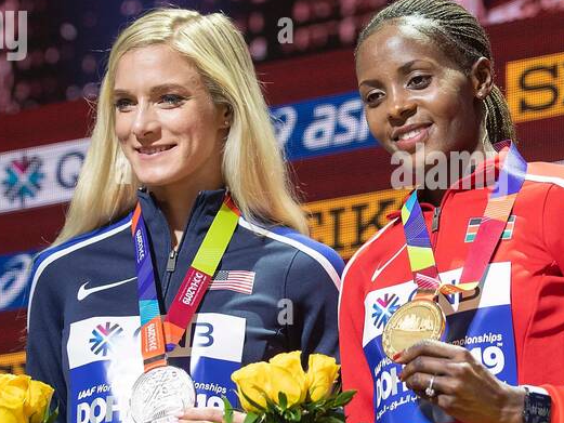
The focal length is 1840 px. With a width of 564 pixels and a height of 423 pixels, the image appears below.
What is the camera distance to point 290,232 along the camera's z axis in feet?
11.5

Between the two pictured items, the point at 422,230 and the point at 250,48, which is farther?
the point at 250,48

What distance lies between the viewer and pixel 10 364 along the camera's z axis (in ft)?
15.7

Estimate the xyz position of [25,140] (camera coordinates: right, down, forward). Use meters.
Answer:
(-0.68, -0.19, 5.02)

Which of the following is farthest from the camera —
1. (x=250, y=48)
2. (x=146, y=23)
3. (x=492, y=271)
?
(x=250, y=48)

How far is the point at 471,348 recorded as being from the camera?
3074mm

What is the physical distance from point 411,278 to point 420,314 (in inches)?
7.7

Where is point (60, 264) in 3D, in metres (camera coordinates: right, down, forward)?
(-0.42, 0.10, 3.56)

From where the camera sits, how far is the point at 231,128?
142 inches

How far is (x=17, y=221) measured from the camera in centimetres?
498

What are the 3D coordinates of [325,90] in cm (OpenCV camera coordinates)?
(11, -30, 462)

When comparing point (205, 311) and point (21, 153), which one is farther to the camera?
point (21, 153)

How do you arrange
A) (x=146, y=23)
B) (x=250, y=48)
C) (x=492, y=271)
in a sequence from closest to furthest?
(x=492, y=271) → (x=146, y=23) → (x=250, y=48)

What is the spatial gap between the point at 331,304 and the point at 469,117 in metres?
0.43

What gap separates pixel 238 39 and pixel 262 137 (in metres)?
0.24

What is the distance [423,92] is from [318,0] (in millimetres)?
1373

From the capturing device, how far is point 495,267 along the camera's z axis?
3124 mm

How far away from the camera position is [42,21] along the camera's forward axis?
4960mm

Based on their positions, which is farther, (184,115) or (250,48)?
(250,48)

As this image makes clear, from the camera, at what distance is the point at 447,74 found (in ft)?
10.8

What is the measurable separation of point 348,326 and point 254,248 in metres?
0.25

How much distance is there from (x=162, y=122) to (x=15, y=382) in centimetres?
60

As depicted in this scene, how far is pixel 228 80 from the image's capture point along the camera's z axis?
3.59 meters
